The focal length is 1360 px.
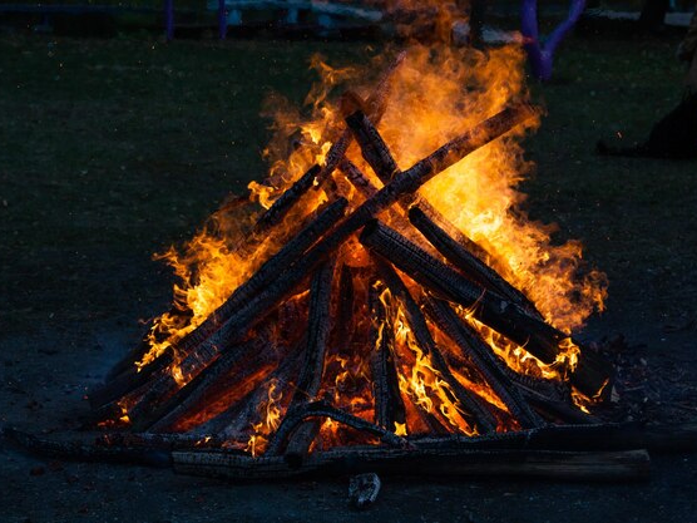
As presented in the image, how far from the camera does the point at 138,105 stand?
1608 centimetres

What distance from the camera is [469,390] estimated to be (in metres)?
6.27

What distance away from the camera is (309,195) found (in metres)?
6.65

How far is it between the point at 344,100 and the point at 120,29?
51.3 ft

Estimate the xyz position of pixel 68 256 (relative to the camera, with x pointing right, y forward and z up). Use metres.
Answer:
(-1.98, 9.67, 0.04)

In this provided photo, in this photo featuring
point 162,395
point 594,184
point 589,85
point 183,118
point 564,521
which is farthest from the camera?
point 589,85

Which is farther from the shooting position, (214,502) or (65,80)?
(65,80)

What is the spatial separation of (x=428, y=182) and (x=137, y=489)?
2332mm

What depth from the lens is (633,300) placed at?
28.4ft

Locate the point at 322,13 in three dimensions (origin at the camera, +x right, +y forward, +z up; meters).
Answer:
(-0.42, 22.07, 4.02)

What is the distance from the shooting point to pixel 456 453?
5.67 metres

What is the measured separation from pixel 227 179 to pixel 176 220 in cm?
160

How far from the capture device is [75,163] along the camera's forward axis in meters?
13.0

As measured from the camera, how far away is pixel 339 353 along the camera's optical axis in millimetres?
6395

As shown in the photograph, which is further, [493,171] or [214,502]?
[493,171]

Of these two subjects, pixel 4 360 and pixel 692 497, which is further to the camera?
pixel 4 360

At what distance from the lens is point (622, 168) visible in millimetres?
13104

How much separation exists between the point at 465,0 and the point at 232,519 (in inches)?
682

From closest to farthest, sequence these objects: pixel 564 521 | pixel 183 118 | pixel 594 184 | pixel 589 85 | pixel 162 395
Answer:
pixel 564 521 < pixel 162 395 < pixel 594 184 < pixel 183 118 < pixel 589 85

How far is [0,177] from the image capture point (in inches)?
483

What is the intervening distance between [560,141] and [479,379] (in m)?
8.38

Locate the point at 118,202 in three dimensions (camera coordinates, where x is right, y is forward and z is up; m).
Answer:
(-1.93, 11.42, 0.49)

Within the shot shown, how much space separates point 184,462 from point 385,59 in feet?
47.2
